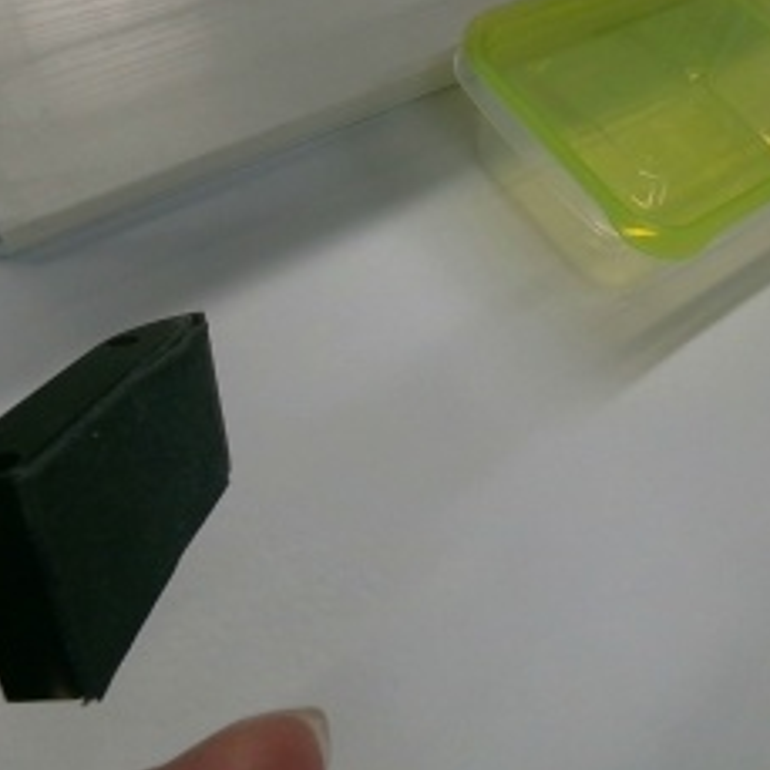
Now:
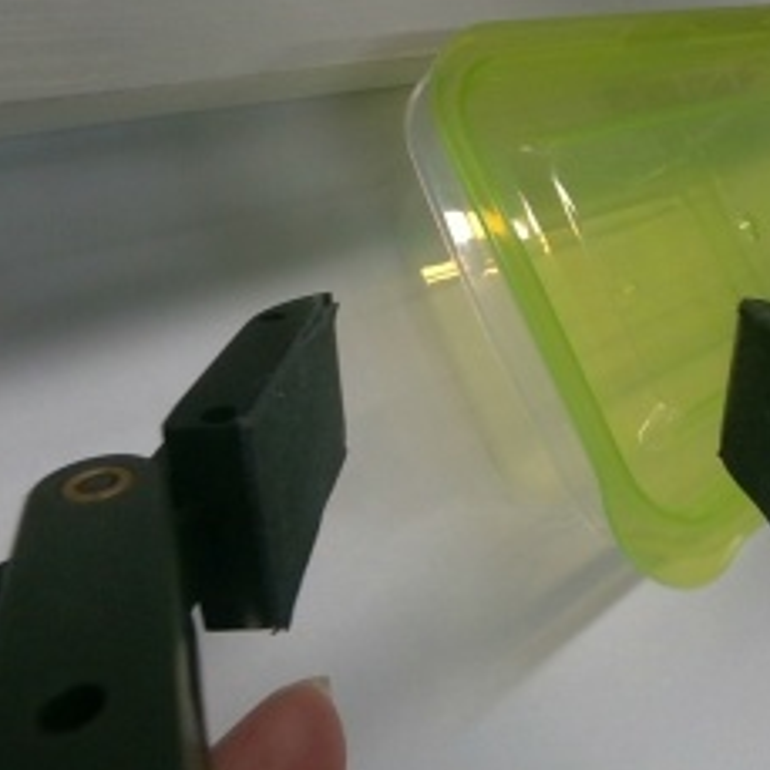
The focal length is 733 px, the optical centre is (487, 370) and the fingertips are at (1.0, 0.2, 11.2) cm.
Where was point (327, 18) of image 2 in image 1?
[409, 52]
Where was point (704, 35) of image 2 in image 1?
out of view
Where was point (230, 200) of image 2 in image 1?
[377, 165]
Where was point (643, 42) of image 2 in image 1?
out of view
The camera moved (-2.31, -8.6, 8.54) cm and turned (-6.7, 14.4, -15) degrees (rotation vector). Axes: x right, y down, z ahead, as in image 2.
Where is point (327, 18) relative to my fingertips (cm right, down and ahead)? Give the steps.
Match in image 1: (409, 52)
Lens distortion: small
Corrected for the turn = (409, 52) rotated by (6.7, -14.4, 15) degrees = (314, -110)
Disparity in y = -110 − 18 = -128 px
Pixels from centre = -110 − 370 = -480 px
Depth = (focal length × move down − pixels from centre × move ahead) ÷ disparity = (733 × (-8.6) − (-480) × 8.54) ÷ (-128) = (-6303.8 − (-4099.2)) ÷ (-128) = -2204.6 ÷ (-128) = 17.2 cm
Right of the camera = (x − centre x) × depth ÷ focal length = (327 − 487) × 17.2 ÷ 733 = -3.8 cm
Down from the camera = (y − centre y) × depth ÷ focal length = (18 − 370) × 17.2 ÷ 733 = -8.3 cm
From the fingertips = (right, down, depth) − fingertips = (-3.8, -8.3, 17.2) − (1.0, 0.2, 11.2) = (-4.8, -8.5, 6.0) cm
Would the fingertips close on that exact spot? no
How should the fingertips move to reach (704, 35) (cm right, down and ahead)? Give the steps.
Match in image 1: out of view, so can't triangulate
Depth by eye ≈ 17.8 cm
Right of the camera = (x − centre x) × depth ÷ focal length = (704 − 487) × 17.8 ÷ 733 = 5.3 cm
Down from the camera = (y − centre y) × depth ÷ focal length = (35 − 370) × 17.8 ÷ 733 = -8.1 cm
From the fingertips = (right, down, depth) − fingertips = (5.3, -8.1, 17.8) − (1.0, 0.2, 11.2) = (4.3, -8.3, 6.6) cm
Would the fingertips close on that exact spot? no
